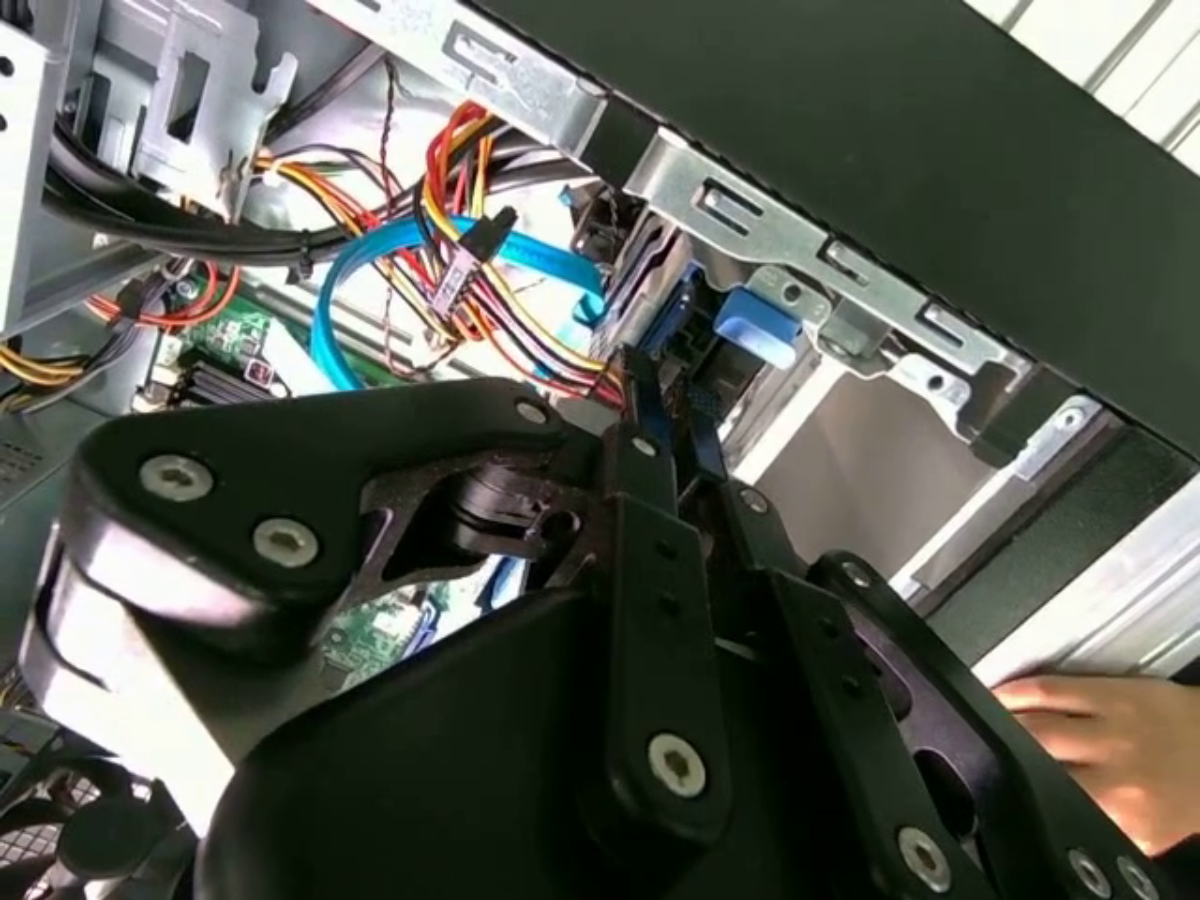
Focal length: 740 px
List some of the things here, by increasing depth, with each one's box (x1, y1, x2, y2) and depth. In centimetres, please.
1. blue plastic latch: [714, 287, 802, 369]; 14.5 cm
2. black cable: [49, 120, 195, 227]; 17.4 cm
3. black cable: [488, 159, 598, 195]; 21.9 cm
4. black cable: [43, 120, 504, 266]; 23.5 cm
5. black cable: [264, 41, 386, 146]; 25.8 cm
6. green circuit board: [180, 296, 399, 386]; 31.1 cm
7. black cooling fan: [0, 733, 195, 900]; 32.7 cm
8. green circuit board: [322, 589, 420, 690]; 39.1 cm

